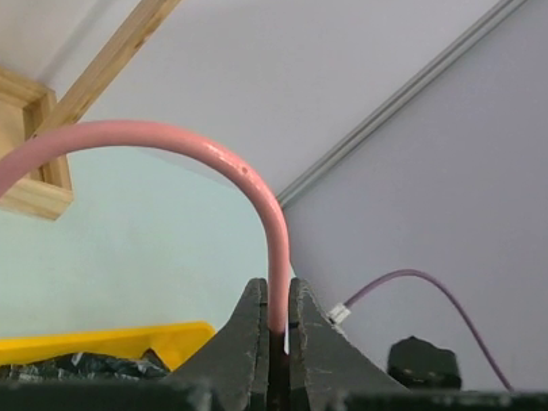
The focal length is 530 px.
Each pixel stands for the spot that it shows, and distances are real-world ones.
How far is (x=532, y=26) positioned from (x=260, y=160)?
63.2 centimetres

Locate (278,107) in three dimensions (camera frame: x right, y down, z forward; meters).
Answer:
(0.009, -0.200, 1.095)

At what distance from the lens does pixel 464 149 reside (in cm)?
109.8

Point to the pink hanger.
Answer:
[121,135]

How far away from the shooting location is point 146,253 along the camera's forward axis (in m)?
0.855

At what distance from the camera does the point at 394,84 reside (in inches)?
46.08

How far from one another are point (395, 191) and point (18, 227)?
0.768m

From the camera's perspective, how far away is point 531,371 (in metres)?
0.919

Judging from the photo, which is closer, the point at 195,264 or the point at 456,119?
the point at 195,264

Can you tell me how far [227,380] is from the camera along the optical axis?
7.8 cm

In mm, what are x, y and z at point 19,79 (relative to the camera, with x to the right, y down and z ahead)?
(-389, -193, 822)

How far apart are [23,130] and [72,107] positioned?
0.131m

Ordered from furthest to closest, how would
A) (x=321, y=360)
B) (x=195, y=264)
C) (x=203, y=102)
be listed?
1. (x=203, y=102)
2. (x=195, y=264)
3. (x=321, y=360)

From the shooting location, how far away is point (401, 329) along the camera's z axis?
42.58 inches

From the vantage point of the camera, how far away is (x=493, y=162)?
1.056 m

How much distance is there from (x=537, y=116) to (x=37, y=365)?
966mm

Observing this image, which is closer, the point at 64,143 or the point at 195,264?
the point at 64,143

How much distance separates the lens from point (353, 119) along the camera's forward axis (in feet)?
3.976
